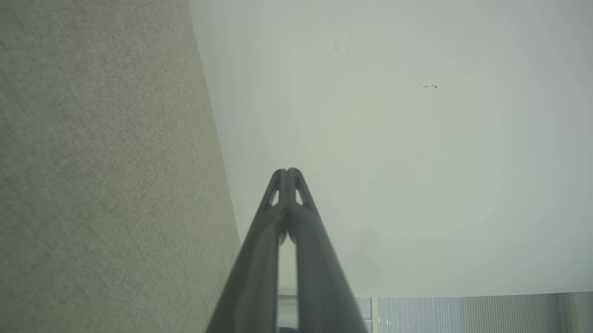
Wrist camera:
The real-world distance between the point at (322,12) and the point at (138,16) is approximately 41.4 centimeters.
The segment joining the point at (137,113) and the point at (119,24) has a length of 6.6 centimeters.
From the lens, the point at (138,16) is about 18.1 centimeters away.
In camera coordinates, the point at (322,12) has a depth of 48.9 centimeters.
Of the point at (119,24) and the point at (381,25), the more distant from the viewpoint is the point at (381,25).
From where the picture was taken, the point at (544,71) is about 49.4 centimeters away.
